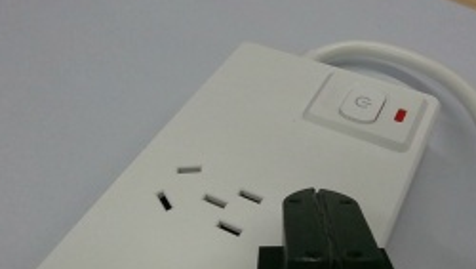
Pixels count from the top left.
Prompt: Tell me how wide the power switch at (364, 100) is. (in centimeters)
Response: Probably around 1.2 centimeters.

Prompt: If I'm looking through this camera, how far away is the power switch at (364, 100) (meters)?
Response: Somewhere near 0.147 meters.

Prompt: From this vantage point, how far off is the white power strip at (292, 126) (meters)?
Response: Roughly 0.144 meters from the viewpoint.

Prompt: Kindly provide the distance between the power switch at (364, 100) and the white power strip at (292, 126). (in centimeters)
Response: Estimated: 2.8 centimeters.

